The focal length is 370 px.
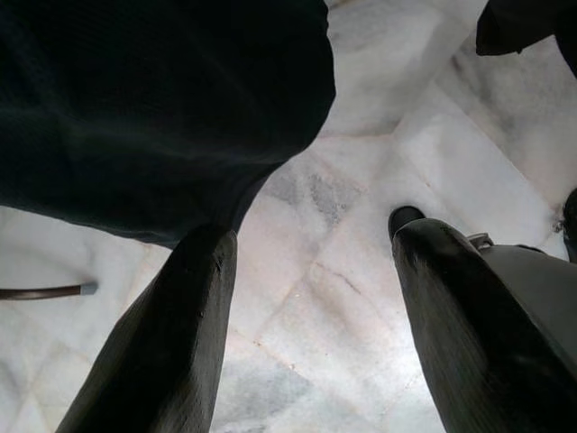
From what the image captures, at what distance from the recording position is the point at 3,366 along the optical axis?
0.823m

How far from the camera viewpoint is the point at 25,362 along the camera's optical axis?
81.3 centimetres

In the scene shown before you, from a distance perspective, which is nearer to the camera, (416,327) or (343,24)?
(416,327)

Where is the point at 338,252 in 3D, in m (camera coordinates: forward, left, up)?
(0.661, -0.083, -0.062)

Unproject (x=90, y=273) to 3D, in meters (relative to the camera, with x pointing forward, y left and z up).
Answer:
(0.757, 0.422, -0.117)

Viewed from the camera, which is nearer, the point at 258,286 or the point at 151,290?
the point at 151,290

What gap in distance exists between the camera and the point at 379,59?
0.624 meters

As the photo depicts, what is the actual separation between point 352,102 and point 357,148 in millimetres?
80

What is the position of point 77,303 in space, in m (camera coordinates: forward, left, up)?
(0.773, 0.458, -0.183)

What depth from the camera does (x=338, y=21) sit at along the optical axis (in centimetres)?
62.8

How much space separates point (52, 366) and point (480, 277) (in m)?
0.982

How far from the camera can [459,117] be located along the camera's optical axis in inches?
24.15

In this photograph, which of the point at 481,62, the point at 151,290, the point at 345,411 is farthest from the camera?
the point at 345,411

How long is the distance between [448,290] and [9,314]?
39.80 inches

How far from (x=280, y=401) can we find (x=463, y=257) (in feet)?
2.381

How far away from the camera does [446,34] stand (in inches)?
23.83

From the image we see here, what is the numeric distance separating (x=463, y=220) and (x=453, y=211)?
2.4 cm

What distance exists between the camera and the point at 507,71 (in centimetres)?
59.7

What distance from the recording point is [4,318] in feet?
2.659

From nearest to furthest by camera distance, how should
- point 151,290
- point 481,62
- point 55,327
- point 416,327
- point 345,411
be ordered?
point 151,290 → point 416,327 → point 481,62 → point 345,411 → point 55,327

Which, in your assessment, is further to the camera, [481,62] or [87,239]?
[87,239]

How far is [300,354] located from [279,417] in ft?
0.457

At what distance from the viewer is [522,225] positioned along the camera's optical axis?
0.612 meters
